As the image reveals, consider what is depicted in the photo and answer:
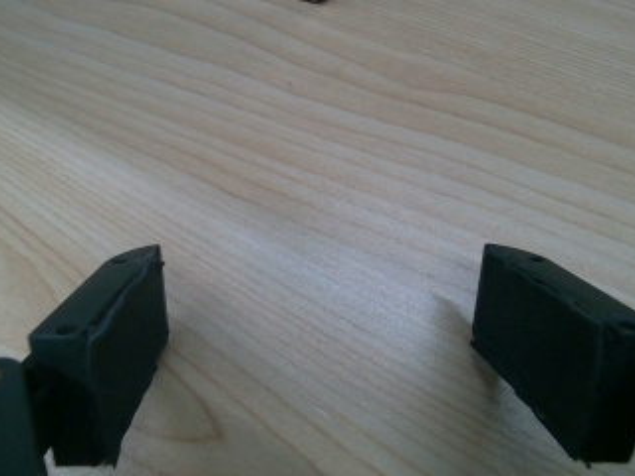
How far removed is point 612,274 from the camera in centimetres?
11.7

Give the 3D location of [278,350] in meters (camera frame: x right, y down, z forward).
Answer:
(-0.009, 0.026, 0.101)

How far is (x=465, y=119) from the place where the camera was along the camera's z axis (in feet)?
0.463

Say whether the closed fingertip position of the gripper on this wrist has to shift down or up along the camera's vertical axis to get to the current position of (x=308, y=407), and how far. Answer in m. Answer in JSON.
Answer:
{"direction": "down", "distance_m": 0.031}

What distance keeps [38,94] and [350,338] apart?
127 mm

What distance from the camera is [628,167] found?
5.33 inches

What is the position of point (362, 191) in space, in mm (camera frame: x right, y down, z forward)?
(12, -13, 125)

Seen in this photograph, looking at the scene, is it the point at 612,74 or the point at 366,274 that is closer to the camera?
the point at 366,274

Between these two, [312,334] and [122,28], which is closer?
[312,334]

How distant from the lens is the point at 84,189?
0.118 m

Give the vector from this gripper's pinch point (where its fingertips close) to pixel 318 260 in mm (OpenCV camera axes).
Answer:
(0, 0, 0)

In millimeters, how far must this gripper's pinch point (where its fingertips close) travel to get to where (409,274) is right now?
24

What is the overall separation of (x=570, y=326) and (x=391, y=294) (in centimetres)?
4.7

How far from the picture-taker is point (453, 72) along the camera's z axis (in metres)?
0.152

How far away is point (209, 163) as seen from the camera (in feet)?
0.412

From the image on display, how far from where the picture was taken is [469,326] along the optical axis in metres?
0.108

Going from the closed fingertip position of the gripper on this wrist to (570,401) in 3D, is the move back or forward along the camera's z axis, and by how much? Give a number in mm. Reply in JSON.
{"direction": "back", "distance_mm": 45}

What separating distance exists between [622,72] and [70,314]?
0.605 ft

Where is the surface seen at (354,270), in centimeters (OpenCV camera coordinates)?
(0.9, 0.8, 11.3)

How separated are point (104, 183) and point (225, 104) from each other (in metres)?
0.046

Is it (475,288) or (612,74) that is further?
(612,74)

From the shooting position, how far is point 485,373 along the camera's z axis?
102mm

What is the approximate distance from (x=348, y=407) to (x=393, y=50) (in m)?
0.122

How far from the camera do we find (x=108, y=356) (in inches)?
2.35

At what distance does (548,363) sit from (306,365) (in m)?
0.049
